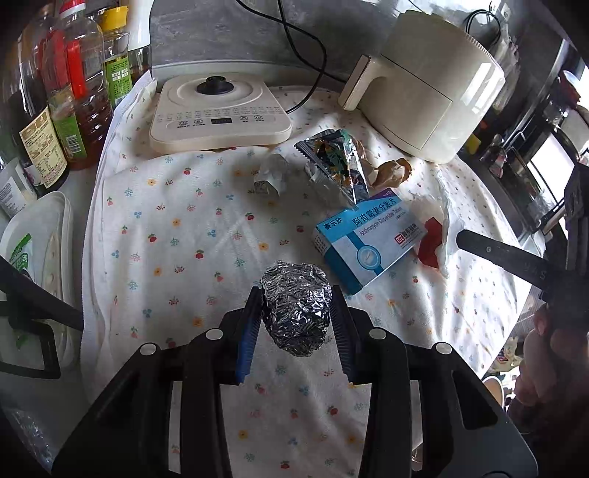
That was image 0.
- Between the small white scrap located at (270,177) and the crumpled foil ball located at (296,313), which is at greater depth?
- Of the small white scrap located at (270,177) and the crumpled foil ball located at (296,313), the more distant from the viewpoint is the small white scrap.
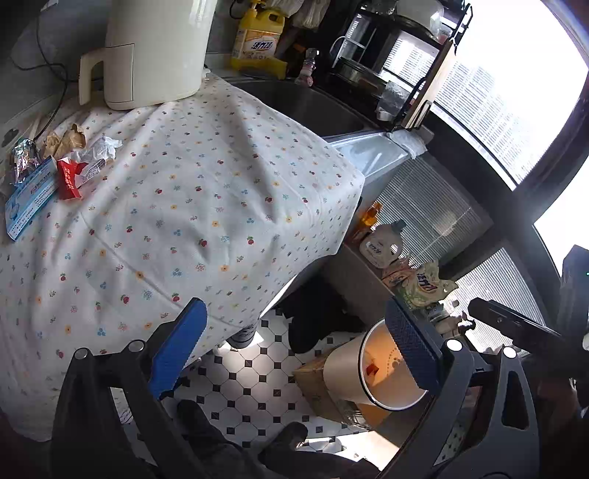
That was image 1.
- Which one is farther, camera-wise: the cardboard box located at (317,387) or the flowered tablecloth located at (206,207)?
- Between the cardboard box located at (317,387) and the flowered tablecloth located at (206,207), the one lying at greater depth is the cardboard box.
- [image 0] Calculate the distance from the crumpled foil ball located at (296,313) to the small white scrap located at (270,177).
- The crumpled foil ball located at (296,313) and the small white scrap located at (270,177) are 14.2 cm apart.
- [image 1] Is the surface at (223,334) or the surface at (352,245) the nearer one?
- In the comparison between the surface at (223,334) and the surface at (352,245), the closer to the camera is the surface at (223,334).
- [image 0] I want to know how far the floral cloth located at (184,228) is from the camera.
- Seen from the camera, the floral cloth located at (184,228) lies at a depth of 17.6 cm.
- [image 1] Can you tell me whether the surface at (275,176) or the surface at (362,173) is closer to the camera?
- Out of the surface at (275,176) and the surface at (362,173), closest to the camera is the surface at (275,176).
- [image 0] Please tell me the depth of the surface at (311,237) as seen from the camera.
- The z-distance from the camera to the surface at (311,237) is 19.7 cm.
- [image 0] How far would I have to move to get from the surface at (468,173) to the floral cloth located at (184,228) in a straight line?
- distance from the surface at (468,173) to the floral cloth located at (184,228) is roughly 53.9 cm
